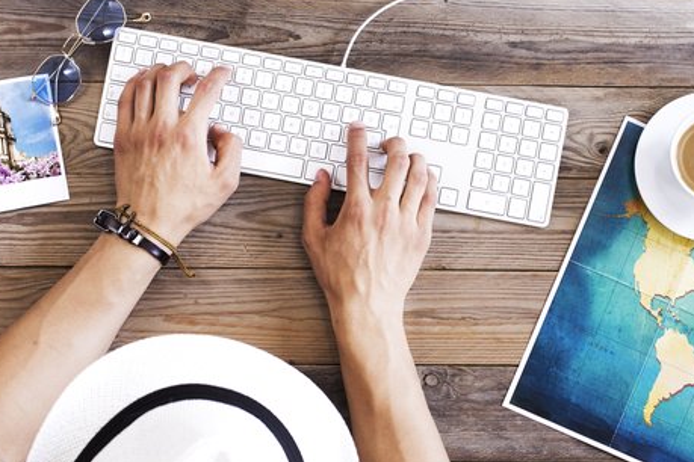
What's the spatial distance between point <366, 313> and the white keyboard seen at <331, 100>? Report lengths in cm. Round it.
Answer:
around 20 cm
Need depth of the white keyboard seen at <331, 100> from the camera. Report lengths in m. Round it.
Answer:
around 0.99 m
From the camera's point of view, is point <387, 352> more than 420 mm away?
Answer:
yes
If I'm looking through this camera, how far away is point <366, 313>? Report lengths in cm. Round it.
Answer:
around 97 cm
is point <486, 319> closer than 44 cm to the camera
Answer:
no
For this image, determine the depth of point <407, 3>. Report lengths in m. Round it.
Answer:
around 1.03 m
